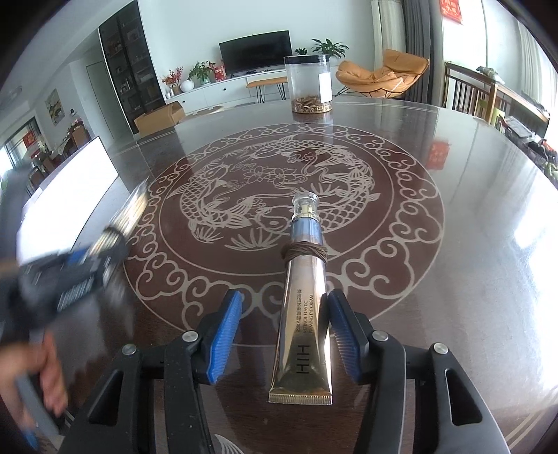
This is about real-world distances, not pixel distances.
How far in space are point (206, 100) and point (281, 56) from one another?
3.750ft

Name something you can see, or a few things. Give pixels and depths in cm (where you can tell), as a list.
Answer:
- gold cream tube (302, 324): 9.7 cm
- carved fish medallion (275, 188): 21.4 cm
- clear jar (310, 83)
- TV (256, 52)
- orange chair (383, 75)

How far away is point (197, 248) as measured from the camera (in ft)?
0.578

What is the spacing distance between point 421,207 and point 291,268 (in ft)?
0.473

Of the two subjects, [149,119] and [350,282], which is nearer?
[350,282]

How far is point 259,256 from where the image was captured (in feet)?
0.533

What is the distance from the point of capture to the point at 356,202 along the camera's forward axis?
187 mm

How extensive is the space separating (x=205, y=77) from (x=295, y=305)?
3181 millimetres

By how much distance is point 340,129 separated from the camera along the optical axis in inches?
11.78

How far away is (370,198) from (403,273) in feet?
0.269

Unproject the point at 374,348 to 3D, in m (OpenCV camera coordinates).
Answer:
(0.035, 0.041, 0.069)

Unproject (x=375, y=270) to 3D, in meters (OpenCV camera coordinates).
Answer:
(0.065, 0.022, 0.140)

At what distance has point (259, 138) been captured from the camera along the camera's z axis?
307mm

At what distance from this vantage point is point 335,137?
0.916 ft

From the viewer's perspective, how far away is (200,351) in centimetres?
7.1

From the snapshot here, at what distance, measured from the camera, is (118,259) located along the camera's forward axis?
15.1 centimetres

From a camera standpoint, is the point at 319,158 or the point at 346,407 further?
the point at 319,158

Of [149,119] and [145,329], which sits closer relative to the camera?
[145,329]
